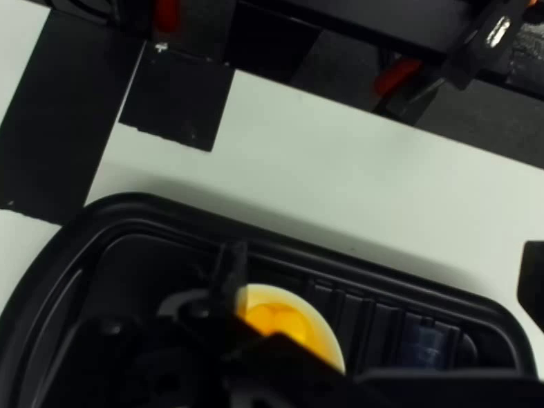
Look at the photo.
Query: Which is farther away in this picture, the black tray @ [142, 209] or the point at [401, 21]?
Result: point at [401, 21]
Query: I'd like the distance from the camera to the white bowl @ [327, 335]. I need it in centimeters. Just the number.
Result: 22.7
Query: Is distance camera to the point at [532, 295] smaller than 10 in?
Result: yes
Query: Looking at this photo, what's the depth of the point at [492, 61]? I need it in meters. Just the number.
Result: 0.246
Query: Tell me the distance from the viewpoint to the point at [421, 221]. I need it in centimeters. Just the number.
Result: 28.3
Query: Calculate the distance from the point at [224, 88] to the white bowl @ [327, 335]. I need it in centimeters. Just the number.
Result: 14.0
